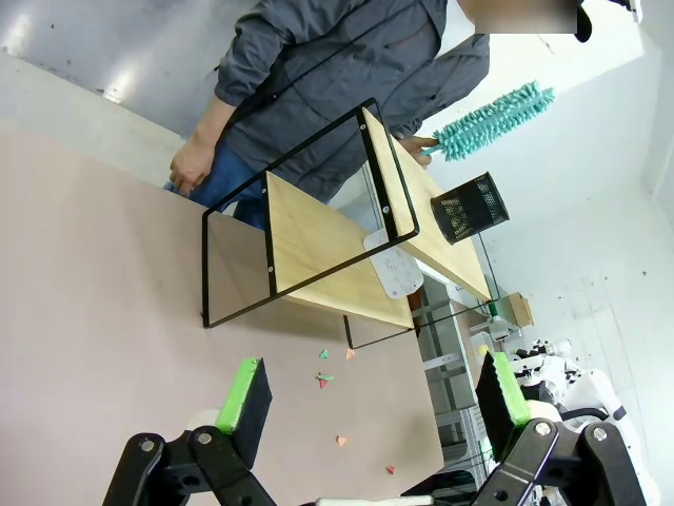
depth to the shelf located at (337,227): 67.9 centimetres.
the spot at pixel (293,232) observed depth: 56.0 centimetres.
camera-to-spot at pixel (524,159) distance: 253.4 centimetres.
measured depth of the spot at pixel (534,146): 239.1 centimetres.
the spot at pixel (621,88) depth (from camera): 178.3 centimetres.
